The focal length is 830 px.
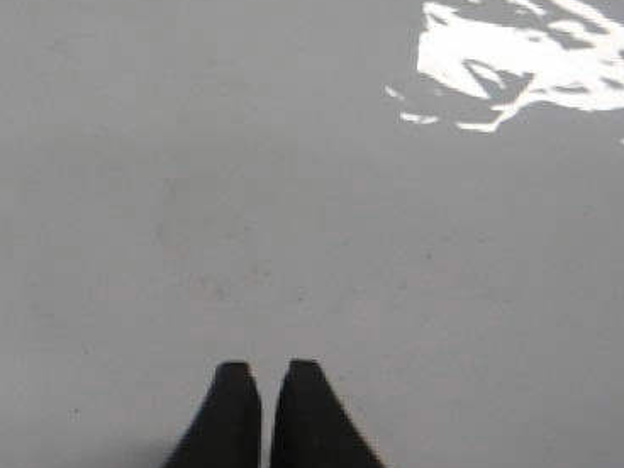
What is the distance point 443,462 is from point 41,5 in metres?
0.116

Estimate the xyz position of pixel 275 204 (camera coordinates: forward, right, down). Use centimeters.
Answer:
(15.6, -0.7, -0.6)

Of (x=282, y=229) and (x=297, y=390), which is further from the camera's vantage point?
(x=282, y=229)

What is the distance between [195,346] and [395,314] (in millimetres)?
37

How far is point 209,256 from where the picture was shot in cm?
15.5

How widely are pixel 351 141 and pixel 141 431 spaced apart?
0.066 metres

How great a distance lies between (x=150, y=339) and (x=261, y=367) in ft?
0.069

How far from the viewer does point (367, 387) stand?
0.150m

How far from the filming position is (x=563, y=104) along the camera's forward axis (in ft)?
0.523

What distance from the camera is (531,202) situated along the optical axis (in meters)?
0.155

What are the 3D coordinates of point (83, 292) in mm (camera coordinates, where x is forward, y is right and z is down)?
(154, -42, 11)

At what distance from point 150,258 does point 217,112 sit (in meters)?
0.031

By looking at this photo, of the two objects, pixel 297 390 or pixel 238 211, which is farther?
pixel 238 211

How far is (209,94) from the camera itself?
16.1 centimetres

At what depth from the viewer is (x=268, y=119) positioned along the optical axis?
159 millimetres

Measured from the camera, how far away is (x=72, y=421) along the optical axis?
5.96 inches

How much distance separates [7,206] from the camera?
0.158m

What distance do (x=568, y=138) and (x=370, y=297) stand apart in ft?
0.156

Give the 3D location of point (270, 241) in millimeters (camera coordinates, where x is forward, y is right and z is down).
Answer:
(155, -8, 1)

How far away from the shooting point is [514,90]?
0.161 meters
